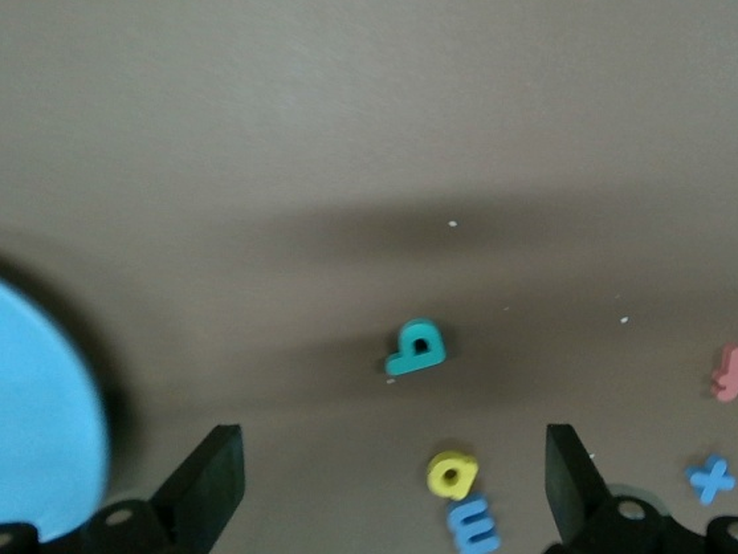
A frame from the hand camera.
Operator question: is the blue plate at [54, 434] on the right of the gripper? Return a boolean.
False
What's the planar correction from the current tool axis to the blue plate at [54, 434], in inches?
7.0 in to the left, 1.7 in down
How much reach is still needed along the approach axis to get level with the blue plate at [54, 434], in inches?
3.5 in
